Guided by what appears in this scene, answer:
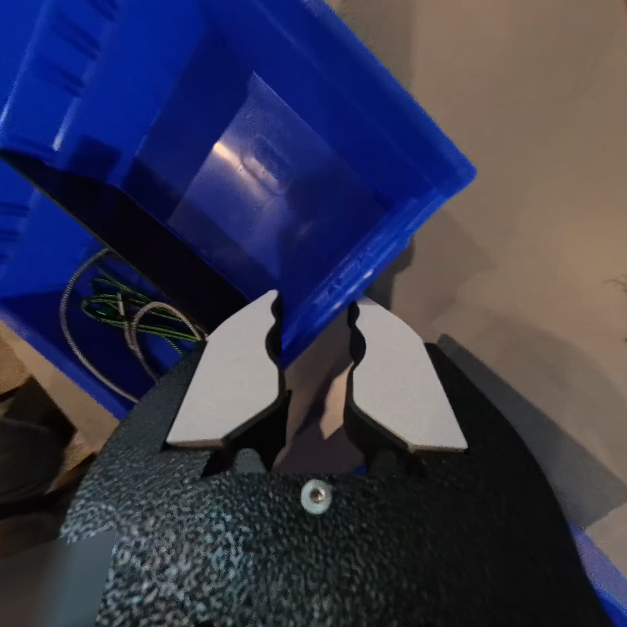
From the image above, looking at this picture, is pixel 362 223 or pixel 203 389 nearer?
pixel 203 389

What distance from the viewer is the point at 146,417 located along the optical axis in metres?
0.068

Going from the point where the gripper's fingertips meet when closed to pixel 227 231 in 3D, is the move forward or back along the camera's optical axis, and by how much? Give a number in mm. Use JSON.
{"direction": "forward", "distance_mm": 75}

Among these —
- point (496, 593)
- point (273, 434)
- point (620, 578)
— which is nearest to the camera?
point (496, 593)

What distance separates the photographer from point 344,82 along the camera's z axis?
0.384ft

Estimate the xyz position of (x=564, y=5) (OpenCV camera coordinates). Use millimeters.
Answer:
(148, -182, 155)

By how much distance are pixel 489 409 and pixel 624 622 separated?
190 millimetres

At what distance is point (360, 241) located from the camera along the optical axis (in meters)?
0.202

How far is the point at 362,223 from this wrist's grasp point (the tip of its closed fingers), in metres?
0.091

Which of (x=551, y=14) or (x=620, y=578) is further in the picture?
(x=620, y=578)

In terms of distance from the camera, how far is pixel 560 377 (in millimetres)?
209

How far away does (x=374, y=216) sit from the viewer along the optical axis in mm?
199

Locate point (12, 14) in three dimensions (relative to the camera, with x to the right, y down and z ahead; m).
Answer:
(-0.137, -0.136, 0.120)

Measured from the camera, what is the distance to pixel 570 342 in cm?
20.1

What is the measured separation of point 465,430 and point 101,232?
200 mm

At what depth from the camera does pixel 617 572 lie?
0.212 meters

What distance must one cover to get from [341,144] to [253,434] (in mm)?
182

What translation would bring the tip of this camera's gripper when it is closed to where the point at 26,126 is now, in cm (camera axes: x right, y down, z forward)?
(-16.2, -9.6, 0.5)

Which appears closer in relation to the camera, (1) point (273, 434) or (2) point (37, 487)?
(1) point (273, 434)

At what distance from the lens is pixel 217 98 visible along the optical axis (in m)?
0.192

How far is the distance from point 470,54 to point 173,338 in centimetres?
31.1

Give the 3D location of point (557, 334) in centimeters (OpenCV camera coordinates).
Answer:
(18.7, 1.6, 20.1)

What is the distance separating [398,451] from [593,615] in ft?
0.114

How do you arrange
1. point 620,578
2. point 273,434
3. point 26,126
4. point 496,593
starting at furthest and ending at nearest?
point 620,578, point 26,126, point 273,434, point 496,593

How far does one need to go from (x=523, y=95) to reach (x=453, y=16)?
0.066 meters

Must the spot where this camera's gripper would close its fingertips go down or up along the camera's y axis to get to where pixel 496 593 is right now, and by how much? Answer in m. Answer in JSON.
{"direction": "down", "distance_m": 0.051}

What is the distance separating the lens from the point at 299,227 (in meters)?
0.209
